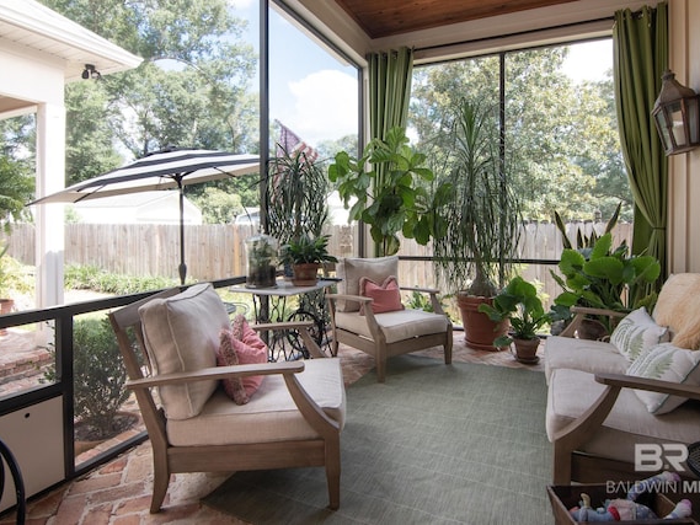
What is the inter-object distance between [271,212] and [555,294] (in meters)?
3.12

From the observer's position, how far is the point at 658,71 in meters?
3.78

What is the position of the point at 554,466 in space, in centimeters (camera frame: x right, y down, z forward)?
(82, 82, 167)

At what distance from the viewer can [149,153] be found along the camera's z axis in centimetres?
262

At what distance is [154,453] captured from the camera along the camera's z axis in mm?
1794

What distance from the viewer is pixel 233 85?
330 cm

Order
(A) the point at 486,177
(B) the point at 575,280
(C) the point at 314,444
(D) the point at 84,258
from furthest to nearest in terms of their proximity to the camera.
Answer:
(A) the point at 486,177 > (B) the point at 575,280 > (D) the point at 84,258 > (C) the point at 314,444

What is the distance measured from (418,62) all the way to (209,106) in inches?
114

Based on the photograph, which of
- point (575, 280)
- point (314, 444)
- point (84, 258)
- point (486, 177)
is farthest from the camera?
point (486, 177)

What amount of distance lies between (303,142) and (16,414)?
318cm

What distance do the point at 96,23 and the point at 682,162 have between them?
417 centimetres

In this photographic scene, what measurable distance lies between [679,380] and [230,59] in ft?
11.3

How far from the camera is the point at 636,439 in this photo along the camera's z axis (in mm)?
1588

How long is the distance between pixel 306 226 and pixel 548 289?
2.73 meters

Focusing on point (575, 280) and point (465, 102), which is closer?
point (575, 280)

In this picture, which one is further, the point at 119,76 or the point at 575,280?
the point at 575,280

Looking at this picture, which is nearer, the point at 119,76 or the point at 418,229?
the point at 119,76

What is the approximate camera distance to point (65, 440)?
2.07 metres

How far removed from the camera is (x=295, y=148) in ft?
13.6

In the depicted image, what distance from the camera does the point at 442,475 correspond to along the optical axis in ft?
6.71

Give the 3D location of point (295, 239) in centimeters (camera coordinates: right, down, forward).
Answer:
(-45, -20, 356)

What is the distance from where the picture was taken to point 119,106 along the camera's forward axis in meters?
2.43

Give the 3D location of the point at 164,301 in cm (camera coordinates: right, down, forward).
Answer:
(-77, 16, 177)
